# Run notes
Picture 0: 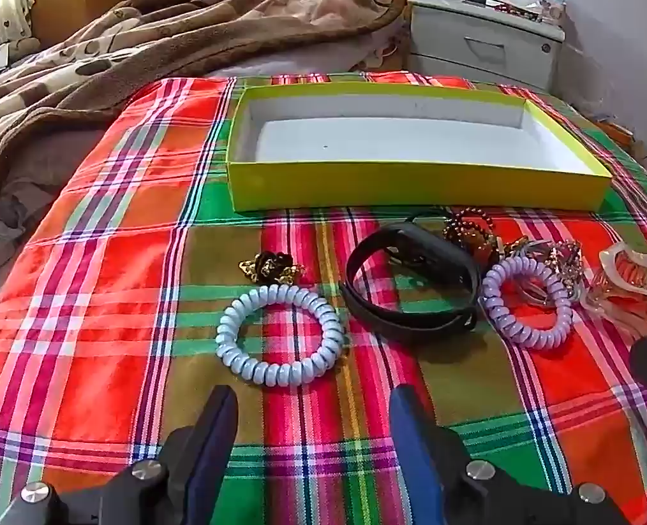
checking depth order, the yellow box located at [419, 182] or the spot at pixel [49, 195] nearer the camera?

the yellow box located at [419, 182]

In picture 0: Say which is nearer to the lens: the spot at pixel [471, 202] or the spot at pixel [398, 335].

the spot at pixel [398, 335]

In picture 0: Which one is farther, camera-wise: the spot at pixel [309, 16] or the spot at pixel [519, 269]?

the spot at pixel [309, 16]

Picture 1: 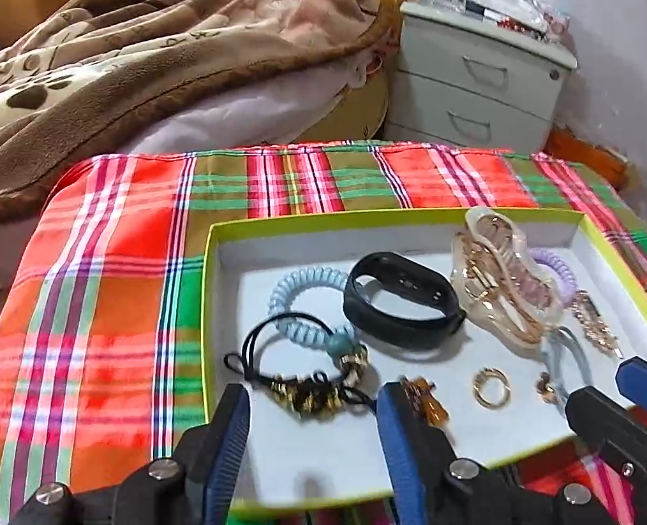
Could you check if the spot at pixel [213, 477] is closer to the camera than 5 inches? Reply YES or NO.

YES

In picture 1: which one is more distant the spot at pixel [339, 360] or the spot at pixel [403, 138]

the spot at pixel [403, 138]

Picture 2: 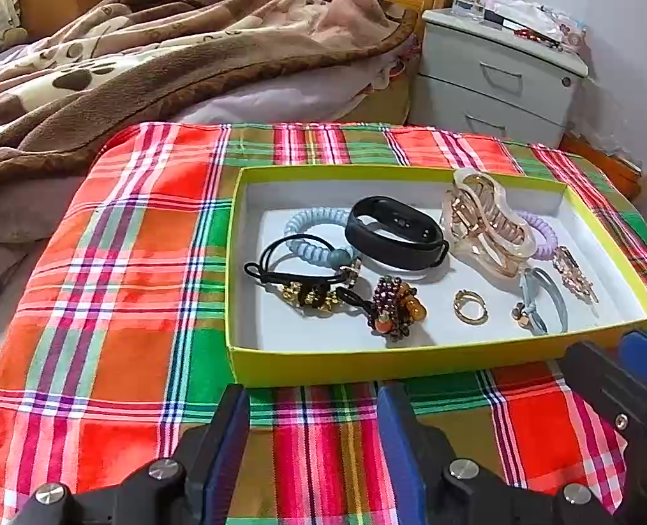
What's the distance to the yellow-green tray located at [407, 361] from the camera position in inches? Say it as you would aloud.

seven inches

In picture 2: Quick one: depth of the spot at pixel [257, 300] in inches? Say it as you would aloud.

nine inches

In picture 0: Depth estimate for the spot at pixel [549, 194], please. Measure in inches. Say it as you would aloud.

ten inches

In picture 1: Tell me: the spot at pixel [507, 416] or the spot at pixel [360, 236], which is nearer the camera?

the spot at pixel [507, 416]

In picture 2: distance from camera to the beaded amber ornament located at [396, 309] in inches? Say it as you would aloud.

eight inches

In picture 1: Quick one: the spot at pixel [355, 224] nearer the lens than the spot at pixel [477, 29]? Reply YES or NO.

YES

